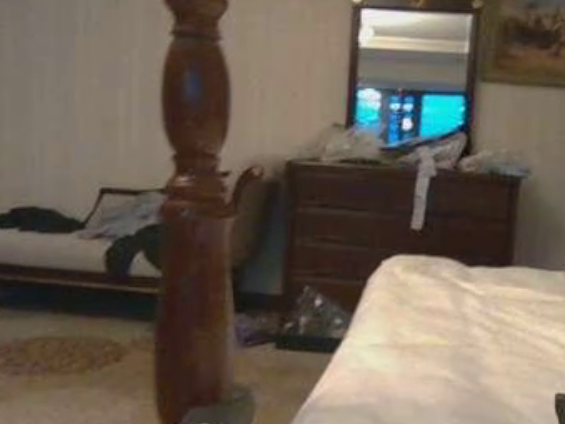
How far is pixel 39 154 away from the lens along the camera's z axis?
423.5 cm

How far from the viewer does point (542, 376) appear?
2.647ft

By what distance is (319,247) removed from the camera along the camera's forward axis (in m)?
3.389

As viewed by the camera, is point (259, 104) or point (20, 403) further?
point (259, 104)

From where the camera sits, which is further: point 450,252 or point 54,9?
point 54,9

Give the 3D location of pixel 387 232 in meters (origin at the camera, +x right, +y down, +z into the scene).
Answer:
(0.537, 0.106, 3.308)

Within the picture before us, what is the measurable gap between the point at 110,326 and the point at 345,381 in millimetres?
2803

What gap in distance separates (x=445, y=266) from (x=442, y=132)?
6.860 ft

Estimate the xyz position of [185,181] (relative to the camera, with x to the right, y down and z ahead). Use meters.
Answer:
(-0.110, -0.035, 0.791)

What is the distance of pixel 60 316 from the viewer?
11.737ft

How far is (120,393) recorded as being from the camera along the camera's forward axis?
2.491 m

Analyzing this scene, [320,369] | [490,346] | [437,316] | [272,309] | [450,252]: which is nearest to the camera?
[490,346]

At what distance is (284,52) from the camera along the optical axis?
3.877 m

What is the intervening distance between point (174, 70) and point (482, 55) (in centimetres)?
321.1

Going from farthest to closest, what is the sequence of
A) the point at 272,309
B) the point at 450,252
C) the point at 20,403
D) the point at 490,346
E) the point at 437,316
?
the point at 272,309
the point at 450,252
the point at 20,403
the point at 437,316
the point at 490,346

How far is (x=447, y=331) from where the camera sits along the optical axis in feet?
3.423

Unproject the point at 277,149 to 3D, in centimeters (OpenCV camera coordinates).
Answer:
(-1.8, -36.2, 392.1)

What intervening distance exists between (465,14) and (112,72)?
208.5 cm

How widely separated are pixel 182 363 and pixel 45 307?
3166 mm

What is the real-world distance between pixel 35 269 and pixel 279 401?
159.1 centimetres

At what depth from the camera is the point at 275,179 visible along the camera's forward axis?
11.122 feet

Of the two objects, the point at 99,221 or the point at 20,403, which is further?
the point at 99,221

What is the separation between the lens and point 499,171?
321.0 cm
